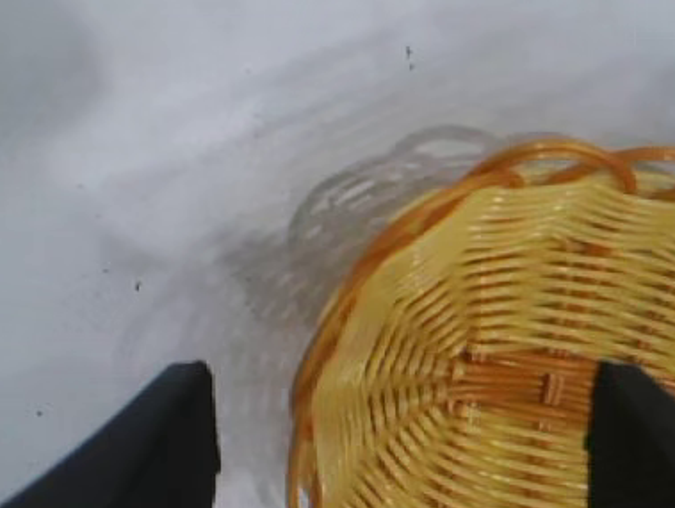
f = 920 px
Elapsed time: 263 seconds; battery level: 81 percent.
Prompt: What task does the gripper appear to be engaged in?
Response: Possibly reaching towards a basket.

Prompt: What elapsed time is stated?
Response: The stated elapsed time is 263 seconds.

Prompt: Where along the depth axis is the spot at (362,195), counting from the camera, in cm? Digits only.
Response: 22.4

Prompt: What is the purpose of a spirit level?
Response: A spirit level is used to check whether a surface is horizontal or vertical.

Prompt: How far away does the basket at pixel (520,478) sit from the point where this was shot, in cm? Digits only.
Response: 20.4

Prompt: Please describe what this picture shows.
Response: A yellow and orange-brown woven basket rests on a whitish surface, with dark, blurred gripper fingers visible at the lower edges.

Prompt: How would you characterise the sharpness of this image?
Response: Somewhat soft and low in detail.

